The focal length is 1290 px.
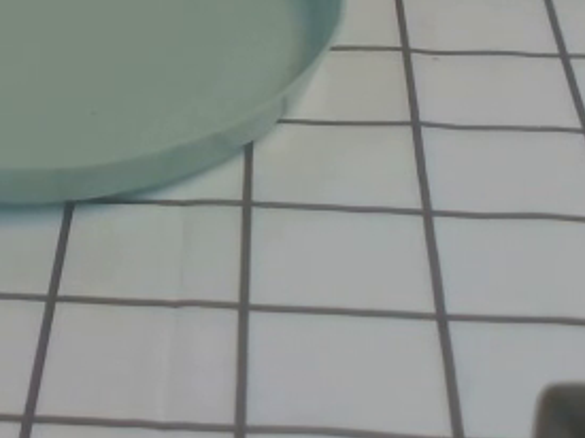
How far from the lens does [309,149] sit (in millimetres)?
383

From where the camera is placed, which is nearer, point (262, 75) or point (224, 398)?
point (224, 398)

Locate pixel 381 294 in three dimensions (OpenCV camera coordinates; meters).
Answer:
(0.023, 0.020, 0.338)

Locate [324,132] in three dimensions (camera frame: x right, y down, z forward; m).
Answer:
(0.009, -0.026, 0.390)

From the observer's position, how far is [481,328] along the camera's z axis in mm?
331

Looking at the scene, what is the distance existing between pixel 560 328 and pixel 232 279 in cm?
8.3

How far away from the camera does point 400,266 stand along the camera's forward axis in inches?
13.64

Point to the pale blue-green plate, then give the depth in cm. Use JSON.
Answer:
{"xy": [32, 15], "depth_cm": 42.4}

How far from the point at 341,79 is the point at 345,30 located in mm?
29

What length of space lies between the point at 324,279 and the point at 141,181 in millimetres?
57

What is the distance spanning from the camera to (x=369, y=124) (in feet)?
1.29

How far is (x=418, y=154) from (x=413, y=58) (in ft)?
0.16

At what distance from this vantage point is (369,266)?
1.134 ft

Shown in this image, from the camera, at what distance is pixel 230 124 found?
361mm

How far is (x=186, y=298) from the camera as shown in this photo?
331 mm

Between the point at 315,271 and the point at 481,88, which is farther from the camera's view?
the point at 481,88

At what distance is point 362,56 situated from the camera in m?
0.42
